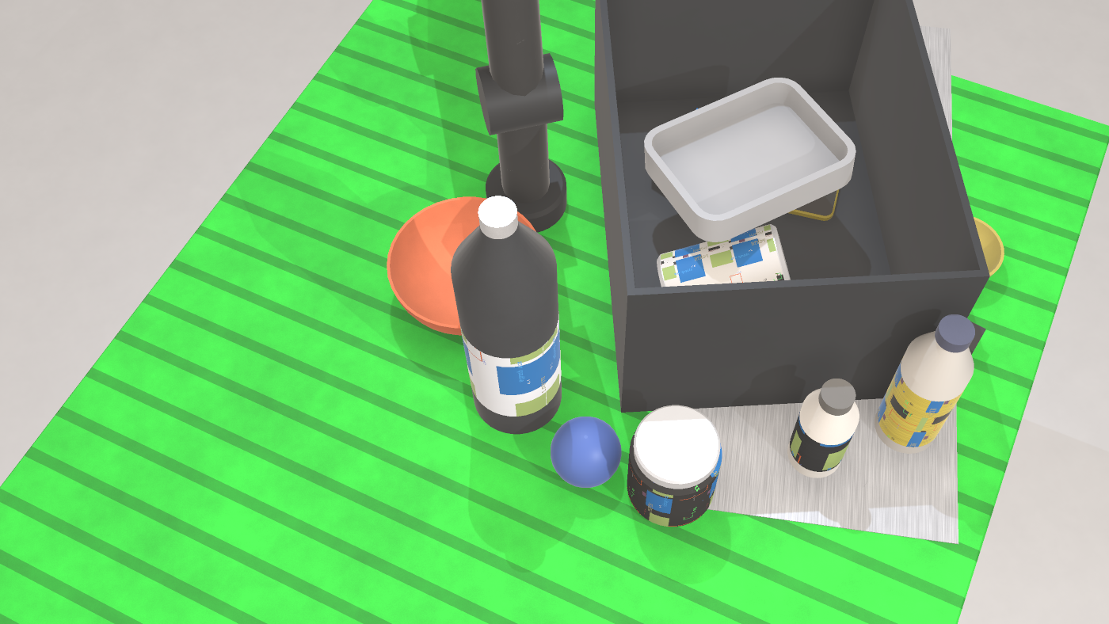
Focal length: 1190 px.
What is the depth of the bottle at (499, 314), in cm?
101.0
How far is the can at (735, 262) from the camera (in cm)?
114.3
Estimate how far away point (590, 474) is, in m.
1.084
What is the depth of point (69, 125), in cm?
226.5
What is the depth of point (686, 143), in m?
1.214
